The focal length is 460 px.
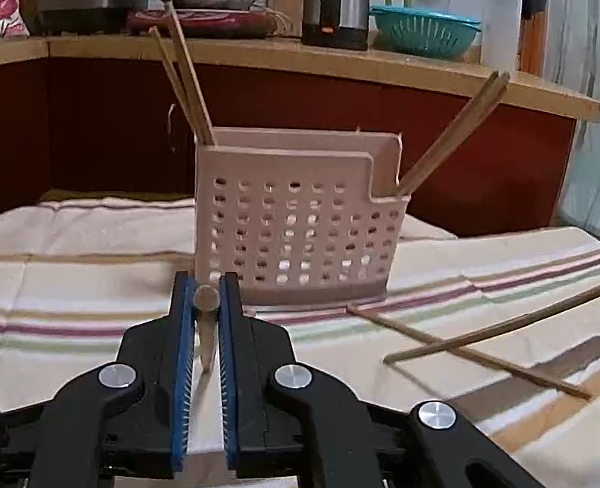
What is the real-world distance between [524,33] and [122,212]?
3.831 feet

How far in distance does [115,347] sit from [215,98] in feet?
1.952

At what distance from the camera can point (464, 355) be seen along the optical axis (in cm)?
36.7

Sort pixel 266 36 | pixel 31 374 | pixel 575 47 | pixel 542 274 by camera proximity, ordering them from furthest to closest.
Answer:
pixel 575 47 > pixel 266 36 > pixel 542 274 > pixel 31 374

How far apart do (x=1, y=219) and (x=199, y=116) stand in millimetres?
361

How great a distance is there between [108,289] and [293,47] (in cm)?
58.8

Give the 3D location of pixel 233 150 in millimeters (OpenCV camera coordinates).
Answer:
(-48, -68, 326)

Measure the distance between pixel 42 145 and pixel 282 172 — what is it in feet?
2.632

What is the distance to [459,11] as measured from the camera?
1.130 meters

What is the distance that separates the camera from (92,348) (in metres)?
0.319

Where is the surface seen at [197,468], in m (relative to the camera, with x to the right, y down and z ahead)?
(-0.054, 0.135, 0.247)

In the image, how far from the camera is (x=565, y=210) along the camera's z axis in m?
1.511

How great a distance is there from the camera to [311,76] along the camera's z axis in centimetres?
75.5

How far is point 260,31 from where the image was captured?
0.977 metres

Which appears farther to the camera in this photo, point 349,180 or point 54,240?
point 54,240

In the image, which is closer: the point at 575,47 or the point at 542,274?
the point at 542,274

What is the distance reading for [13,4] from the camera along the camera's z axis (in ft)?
2.996

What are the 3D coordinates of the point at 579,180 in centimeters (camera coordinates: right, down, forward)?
(103.6, -18.2, 145.1)

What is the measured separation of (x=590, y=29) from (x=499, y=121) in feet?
3.328

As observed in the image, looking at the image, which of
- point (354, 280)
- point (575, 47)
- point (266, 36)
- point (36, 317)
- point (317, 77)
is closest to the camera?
point (36, 317)

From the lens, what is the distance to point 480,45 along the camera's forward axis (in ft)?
3.487

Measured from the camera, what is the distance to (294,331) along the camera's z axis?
37.9cm

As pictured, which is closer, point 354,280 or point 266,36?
point 354,280
